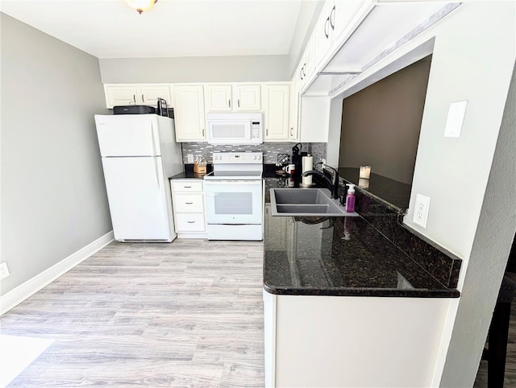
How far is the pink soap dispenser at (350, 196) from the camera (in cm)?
157.6
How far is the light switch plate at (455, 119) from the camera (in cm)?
73.6
